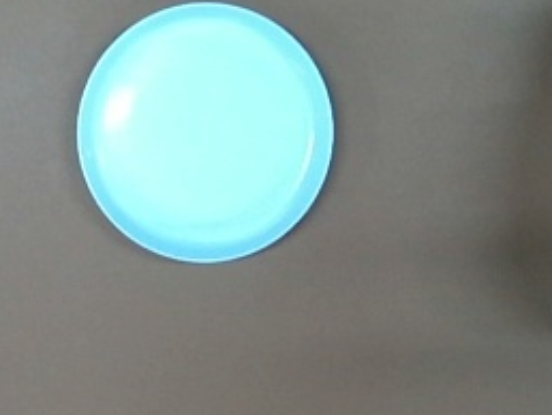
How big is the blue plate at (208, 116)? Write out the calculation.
True size ≈ 18.6 cm
Edges: (205, 3), (205, 262)
Size in the image = 262 - 3 = 259 px
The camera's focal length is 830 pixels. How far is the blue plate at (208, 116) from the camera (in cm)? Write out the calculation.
Distance = focal length * true size / size in the image = 830 * 18.6 / 259 = 59.6 cm
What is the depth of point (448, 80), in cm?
60.6
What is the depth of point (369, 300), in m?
0.635
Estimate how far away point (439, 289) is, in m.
0.632
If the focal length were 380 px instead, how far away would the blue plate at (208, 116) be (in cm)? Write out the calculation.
Distance = focal length * true size / size in the image = 380 * 18.6 / 259 = 27.3 cm
